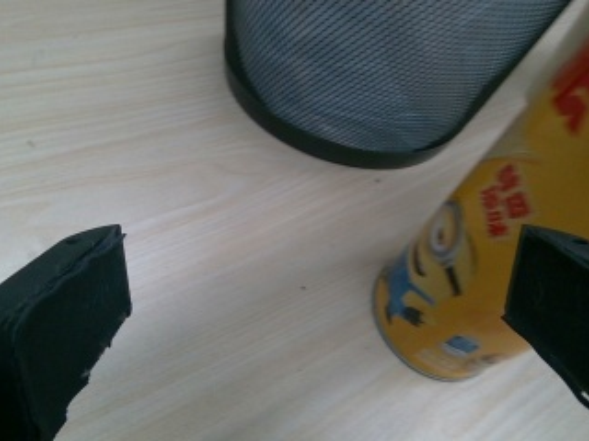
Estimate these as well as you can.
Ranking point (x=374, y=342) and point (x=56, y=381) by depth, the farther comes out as point (x=374, y=342).
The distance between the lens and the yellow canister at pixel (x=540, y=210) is 0.11 m.
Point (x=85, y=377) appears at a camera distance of 0.07 m.
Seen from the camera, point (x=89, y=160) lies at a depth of 0.22 m.
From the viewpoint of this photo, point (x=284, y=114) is 0.25 m away.
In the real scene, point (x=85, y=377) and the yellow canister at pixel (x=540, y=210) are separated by 0.12 m, point to point.
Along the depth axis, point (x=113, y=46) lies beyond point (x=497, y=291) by 0.15 m.
